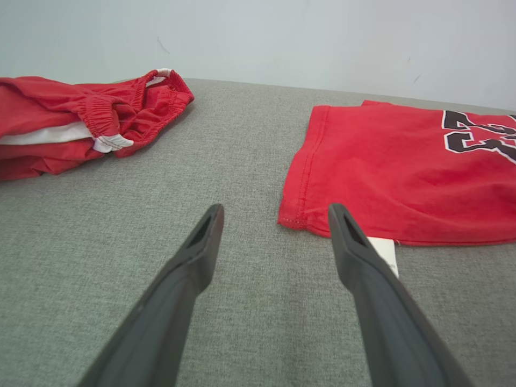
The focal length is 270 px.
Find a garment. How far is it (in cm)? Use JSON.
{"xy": [47, 124], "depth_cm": 19.0}
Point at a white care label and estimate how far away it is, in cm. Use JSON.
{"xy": [386, 243], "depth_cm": 17.3}
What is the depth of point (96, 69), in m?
0.60
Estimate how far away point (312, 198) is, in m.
0.20
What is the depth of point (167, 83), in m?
0.33
